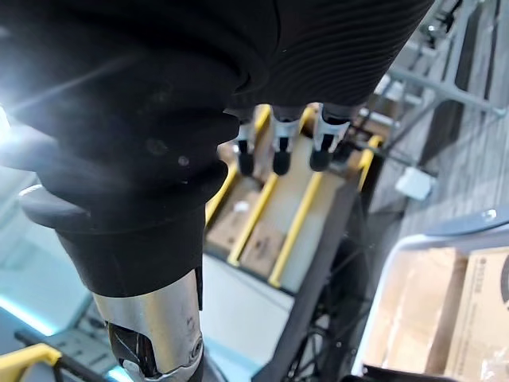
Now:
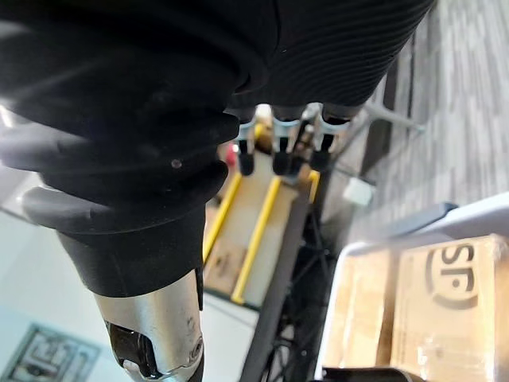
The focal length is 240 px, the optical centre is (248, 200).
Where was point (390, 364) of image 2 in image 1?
[444, 374]
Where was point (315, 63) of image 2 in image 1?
on the gripper
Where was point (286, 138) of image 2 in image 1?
on the gripper
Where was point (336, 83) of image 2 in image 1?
on the gripper
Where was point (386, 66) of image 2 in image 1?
on the gripper
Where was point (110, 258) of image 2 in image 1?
on the gripper
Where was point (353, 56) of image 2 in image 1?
on the gripper
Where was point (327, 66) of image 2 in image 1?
on the gripper
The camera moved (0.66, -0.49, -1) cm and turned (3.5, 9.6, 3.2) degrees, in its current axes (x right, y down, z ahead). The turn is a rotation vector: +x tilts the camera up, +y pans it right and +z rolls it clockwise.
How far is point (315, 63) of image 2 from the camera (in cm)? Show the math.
Match in image 1: it moves with the camera, so can't triangulate
Depth: about 6.6 cm
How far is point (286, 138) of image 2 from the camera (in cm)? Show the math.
Match in image 1: it moves with the camera, so can't triangulate
Depth: about 14.1 cm
